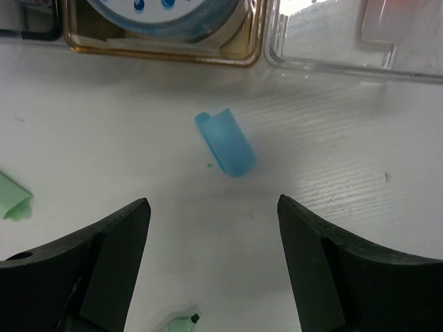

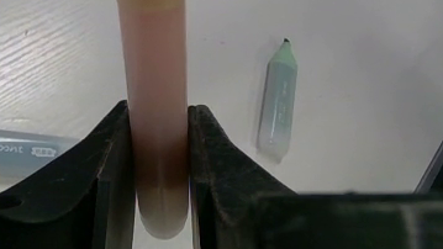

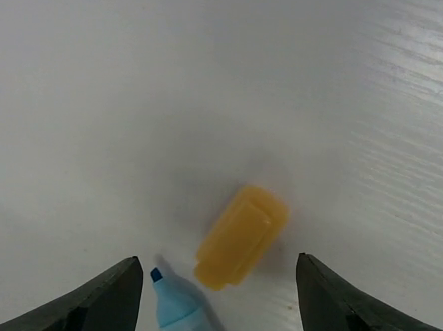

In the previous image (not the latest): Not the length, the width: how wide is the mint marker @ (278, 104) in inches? roughly 0.9 inches
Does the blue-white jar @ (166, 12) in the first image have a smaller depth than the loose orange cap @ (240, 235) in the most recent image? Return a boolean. true
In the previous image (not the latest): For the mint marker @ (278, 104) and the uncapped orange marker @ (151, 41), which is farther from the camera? the mint marker
